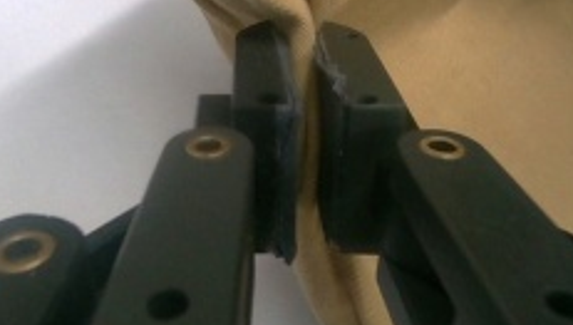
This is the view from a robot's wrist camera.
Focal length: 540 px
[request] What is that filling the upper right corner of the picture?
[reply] It's a piece of tan fabric.
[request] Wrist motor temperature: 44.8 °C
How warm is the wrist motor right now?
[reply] The wrist motor is at 44.8 °C.
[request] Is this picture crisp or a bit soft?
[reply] It's a bit soft and blurry, with little fine detail.
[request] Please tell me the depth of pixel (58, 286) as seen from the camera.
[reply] Roughly 5.6 centimetres.
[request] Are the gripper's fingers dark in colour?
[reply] Yes, they are.
